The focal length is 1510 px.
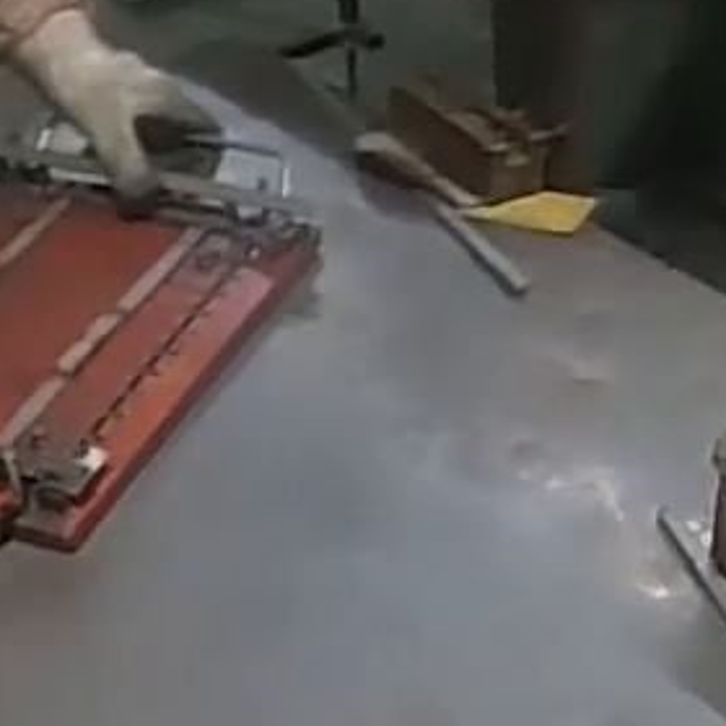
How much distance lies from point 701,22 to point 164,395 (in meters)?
1.460

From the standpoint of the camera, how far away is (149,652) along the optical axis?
0.733 m

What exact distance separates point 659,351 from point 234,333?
247mm

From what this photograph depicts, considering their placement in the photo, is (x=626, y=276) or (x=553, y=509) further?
(x=626, y=276)

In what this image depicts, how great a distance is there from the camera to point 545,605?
72.5 centimetres

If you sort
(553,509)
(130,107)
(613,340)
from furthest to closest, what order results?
(130,107) > (613,340) > (553,509)

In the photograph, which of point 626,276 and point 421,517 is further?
point 626,276

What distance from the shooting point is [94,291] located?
0.929 m

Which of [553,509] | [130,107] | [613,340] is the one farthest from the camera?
[130,107]

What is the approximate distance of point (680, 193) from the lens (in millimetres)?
2182

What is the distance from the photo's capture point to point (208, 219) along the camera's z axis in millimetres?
986

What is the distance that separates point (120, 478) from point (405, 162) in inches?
13.51

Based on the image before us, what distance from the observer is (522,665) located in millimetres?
697

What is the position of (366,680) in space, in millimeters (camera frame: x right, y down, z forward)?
(2, 150, 707)

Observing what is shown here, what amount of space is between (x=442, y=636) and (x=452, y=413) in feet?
0.578

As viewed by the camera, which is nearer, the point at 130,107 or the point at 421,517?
the point at 421,517

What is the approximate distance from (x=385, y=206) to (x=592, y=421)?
0.264 meters

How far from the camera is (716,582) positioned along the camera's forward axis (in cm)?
72.9

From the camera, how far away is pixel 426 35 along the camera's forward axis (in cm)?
224.5

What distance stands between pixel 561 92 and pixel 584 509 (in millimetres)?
1598

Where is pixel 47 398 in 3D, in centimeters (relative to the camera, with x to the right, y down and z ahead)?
(-16.8, 2.0, 84.5)

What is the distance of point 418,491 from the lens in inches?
32.21

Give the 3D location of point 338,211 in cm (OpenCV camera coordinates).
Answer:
(-1.5, -10.0, 102.7)
